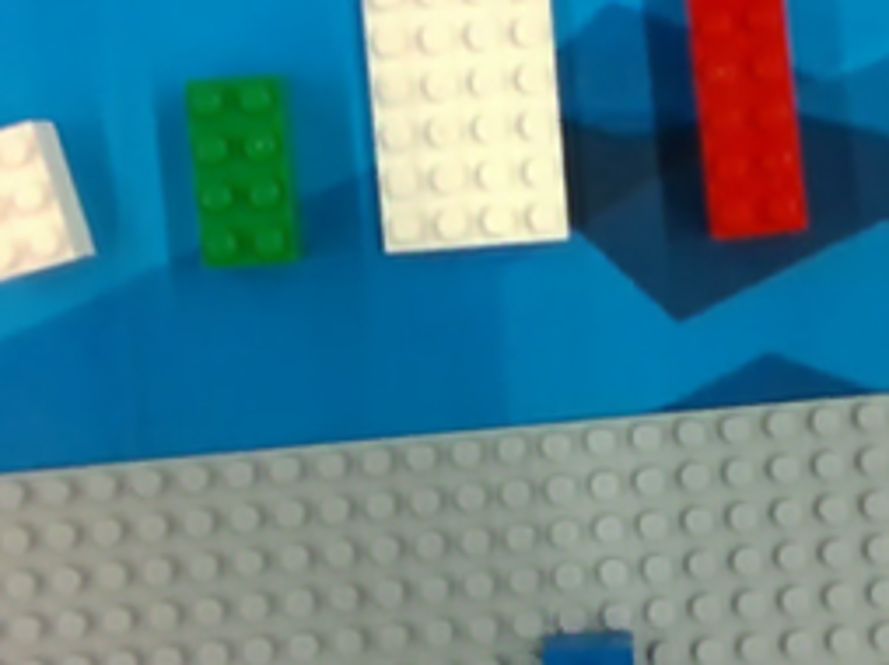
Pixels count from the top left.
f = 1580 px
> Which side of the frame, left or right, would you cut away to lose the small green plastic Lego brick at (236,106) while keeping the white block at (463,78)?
left
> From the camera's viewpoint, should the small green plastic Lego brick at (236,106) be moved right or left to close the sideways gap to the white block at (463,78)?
right
